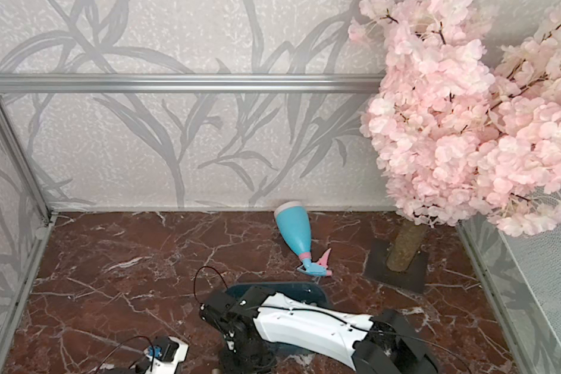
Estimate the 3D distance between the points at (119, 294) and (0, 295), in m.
0.29
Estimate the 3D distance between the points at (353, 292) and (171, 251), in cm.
47.1
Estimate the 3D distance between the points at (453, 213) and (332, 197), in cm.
45.3
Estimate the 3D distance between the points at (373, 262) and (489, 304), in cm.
29.3
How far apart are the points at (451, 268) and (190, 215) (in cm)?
69.9
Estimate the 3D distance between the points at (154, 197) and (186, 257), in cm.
23.0
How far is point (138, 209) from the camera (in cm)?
124.7
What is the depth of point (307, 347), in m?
0.63
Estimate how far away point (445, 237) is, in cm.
117.8
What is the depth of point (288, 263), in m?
1.11
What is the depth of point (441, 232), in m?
1.19
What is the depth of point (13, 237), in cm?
112.4
